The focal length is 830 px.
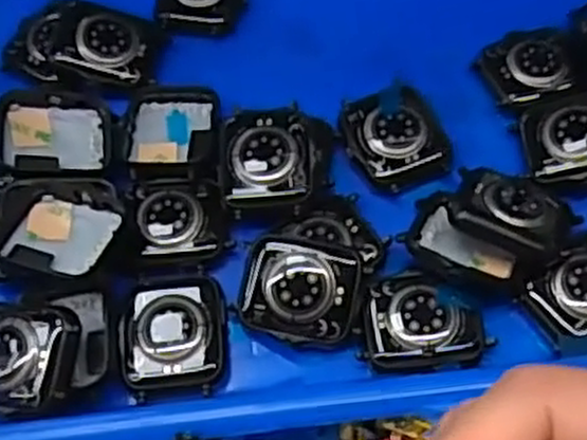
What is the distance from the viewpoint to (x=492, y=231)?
0.962 ft

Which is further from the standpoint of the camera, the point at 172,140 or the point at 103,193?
the point at 172,140

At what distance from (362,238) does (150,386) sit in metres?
0.091

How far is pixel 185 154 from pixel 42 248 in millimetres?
66

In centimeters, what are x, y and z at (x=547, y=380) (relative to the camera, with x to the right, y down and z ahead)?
(5.3, 3.3, 16.9)

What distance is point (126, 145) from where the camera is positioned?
0.324m

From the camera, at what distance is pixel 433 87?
0.345 m

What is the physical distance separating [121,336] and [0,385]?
0.041 metres

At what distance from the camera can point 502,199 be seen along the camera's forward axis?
0.296m

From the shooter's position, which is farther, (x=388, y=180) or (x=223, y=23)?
(x=223, y=23)

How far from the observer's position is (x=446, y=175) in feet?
1.046

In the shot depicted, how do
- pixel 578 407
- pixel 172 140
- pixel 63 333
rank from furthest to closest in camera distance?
1. pixel 172 140
2. pixel 63 333
3. pixel 578 407

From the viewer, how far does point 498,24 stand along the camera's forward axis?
0.362m

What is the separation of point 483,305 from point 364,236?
50mm

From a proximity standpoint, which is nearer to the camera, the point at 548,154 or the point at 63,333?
the point at 63,333

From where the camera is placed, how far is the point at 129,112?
0.333 m

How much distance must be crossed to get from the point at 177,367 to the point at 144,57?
0.447 ft

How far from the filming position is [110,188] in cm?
30.7

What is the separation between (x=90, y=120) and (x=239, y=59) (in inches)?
2.70

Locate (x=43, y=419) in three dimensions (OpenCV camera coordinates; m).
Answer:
(-0.081, 0.064, 0.271)

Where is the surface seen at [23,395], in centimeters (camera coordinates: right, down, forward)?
(-8.7, 5.7, 27.2)

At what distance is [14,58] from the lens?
0.352 meters

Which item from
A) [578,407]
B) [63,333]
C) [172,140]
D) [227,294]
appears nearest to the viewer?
[578,407]
